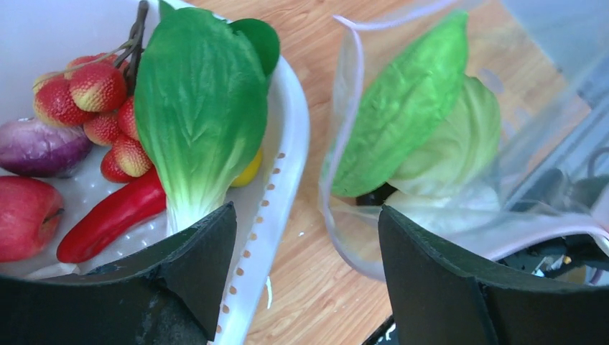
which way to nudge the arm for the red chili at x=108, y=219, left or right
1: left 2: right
1
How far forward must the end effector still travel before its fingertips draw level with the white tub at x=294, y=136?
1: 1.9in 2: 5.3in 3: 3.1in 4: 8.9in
3
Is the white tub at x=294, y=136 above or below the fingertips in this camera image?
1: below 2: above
2
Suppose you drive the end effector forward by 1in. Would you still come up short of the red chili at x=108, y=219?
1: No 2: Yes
2
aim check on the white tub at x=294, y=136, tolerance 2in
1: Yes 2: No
1
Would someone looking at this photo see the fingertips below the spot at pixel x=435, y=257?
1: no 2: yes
1
